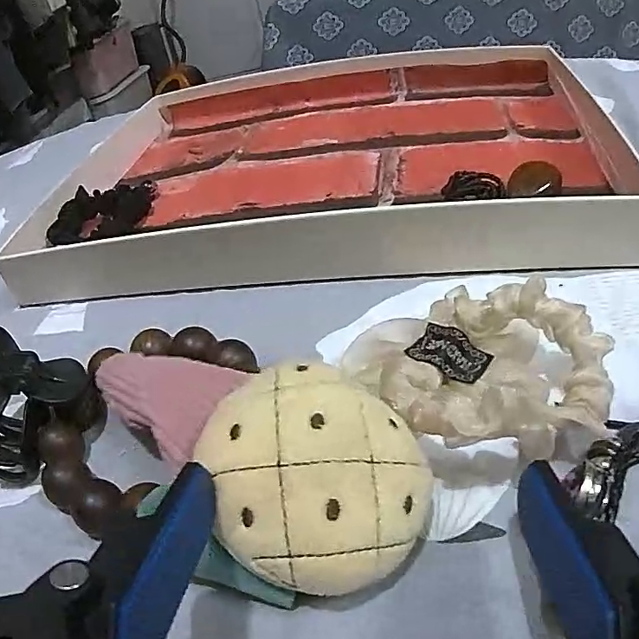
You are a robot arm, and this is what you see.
Q: Teleop here, how wide is the plush ball so I can set the jaws in centimetres? Tell me briefly.
A: About 5.9 centimetres, judging by the image.
